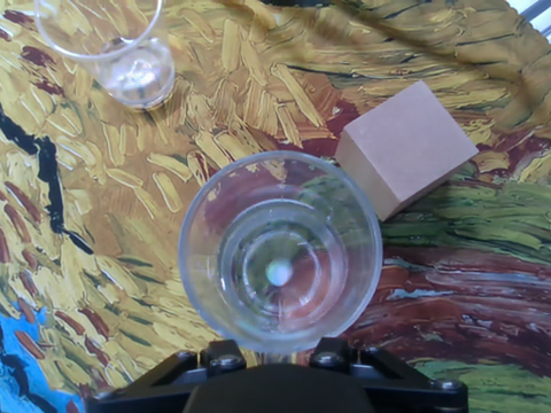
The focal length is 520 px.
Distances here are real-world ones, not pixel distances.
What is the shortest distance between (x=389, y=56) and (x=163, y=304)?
24.3 centimetres

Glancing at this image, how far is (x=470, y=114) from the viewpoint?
0.377m

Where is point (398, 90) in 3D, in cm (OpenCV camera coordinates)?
(9.2, -8.7, 38.4)

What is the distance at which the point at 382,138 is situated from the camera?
31.4cm

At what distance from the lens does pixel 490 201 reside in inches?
14.34

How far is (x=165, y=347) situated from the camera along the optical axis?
345mm

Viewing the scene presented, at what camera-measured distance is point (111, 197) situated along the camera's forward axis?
37.0 centimetres

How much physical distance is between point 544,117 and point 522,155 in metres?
0.035

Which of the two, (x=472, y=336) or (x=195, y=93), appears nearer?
(x=472, y=336)

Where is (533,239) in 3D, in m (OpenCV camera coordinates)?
(0.178, 0.023, 0.357)

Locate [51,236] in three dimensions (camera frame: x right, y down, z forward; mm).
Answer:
(-155, 21, 364)

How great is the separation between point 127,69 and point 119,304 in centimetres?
15.5

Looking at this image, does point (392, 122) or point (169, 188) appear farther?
point (169, 188)

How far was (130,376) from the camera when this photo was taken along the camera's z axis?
34.0 centimetres

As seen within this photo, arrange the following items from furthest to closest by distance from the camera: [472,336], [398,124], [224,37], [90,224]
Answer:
1. [224,37]
2. [90,224]
3. [472,336]
4. [398,124]

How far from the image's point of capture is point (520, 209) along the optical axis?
36.3cm

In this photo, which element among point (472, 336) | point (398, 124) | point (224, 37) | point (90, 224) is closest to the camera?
point (398, 124)

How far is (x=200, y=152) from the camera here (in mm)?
376

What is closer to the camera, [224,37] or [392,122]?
[392,122]

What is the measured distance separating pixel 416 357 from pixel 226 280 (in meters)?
0.138

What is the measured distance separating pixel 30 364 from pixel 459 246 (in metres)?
0.296

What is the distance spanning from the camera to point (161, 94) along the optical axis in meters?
0.380

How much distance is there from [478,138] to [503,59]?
0.068 meters
